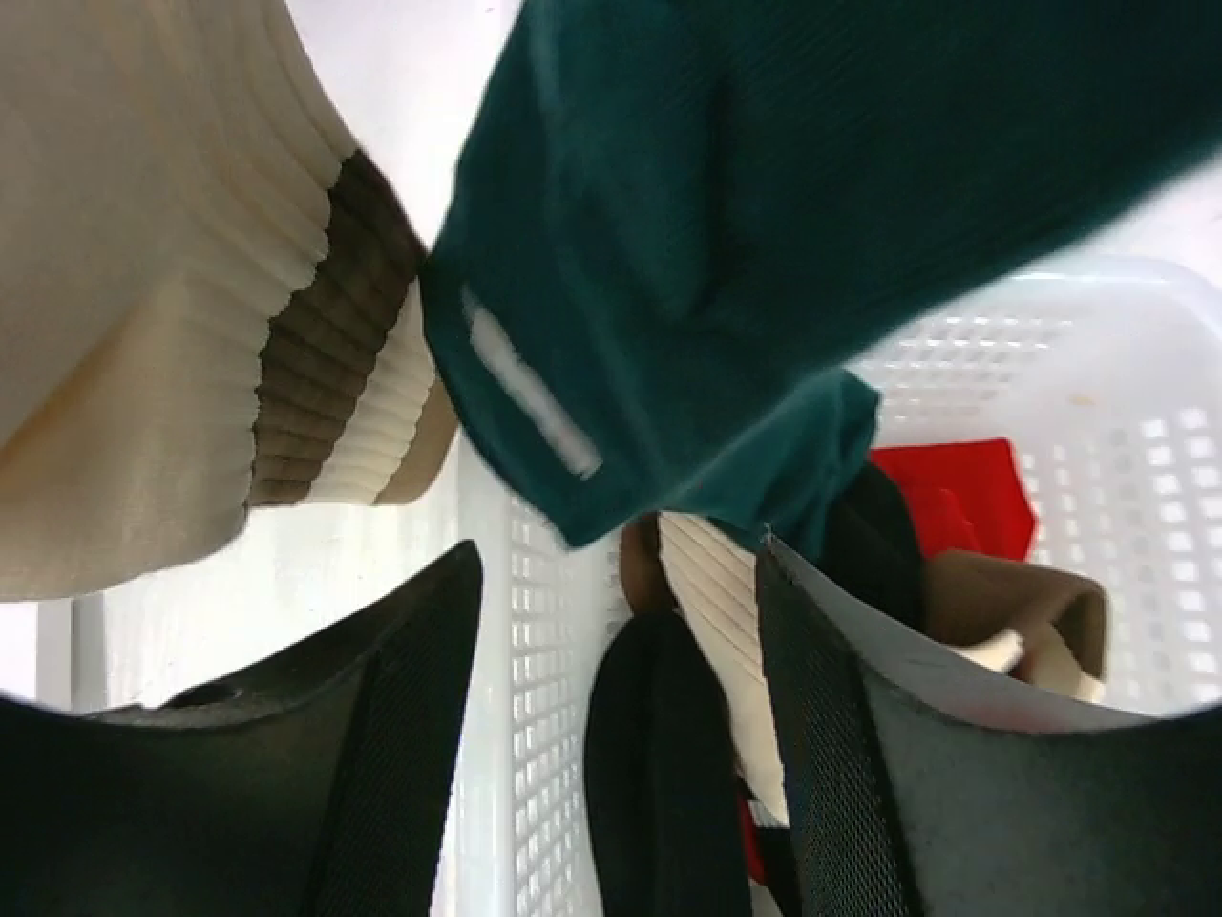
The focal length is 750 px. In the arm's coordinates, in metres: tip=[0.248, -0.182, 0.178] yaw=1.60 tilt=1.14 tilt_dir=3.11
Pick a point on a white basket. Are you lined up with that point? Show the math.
White basket: at (1127, 419)
Going straight down, the gripper lands at: (569, 604)
Offset right in the image ≈ 0.207 m
Offset up in the image ≈ 0.066 m
Image right, in the arm's axes = (cos(yaw), sin(yaw)) = (cos(1.60), sin(1.60)) = (-0.029, 1.000)
Image up, in the arm's axes = (-sin(yaw), cos(yaw)) = (-1.000, -0.029)
Move = offset right × image right + offset up × image up = 0.207 × (-0.029, 1.000) + 0.066 × (-1.000, -0.029) = (-0.072, 0.205) m
New position = tip + move = (0.248, -0.182) + (-0.072, 0.205) = (0.176, 0.023) m
Length of the move = √((-0.072)² + 0.205²) = 0.217 m
Lined up (within 0.02 m)? 0.217 ≥ 0.02, so no
